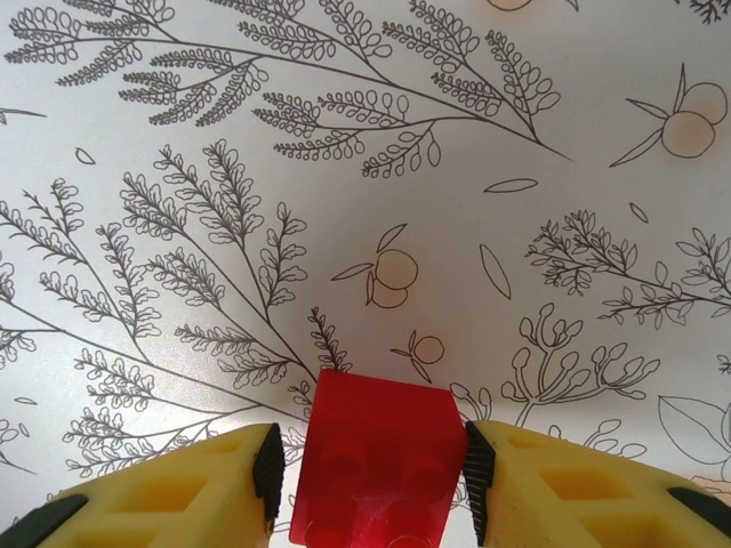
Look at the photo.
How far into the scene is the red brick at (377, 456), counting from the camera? Close to 0.08 m.
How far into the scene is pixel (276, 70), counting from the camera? Close to 0.09 m.
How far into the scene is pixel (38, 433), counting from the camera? Close to 0.11 m.
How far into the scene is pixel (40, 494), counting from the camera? Close to 0.11 m.
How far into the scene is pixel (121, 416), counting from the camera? Close to 0.11 m.
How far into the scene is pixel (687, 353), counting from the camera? Close to 0.10 m.
